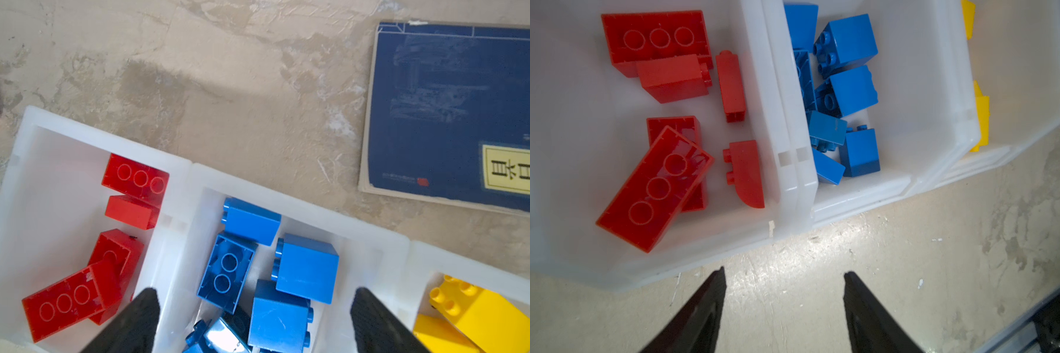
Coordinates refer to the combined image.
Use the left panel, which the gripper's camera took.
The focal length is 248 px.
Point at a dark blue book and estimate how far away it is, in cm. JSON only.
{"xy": [489, 116], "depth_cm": 17.9}
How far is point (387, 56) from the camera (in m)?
0.196
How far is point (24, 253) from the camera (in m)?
0.184
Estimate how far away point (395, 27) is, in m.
0.198
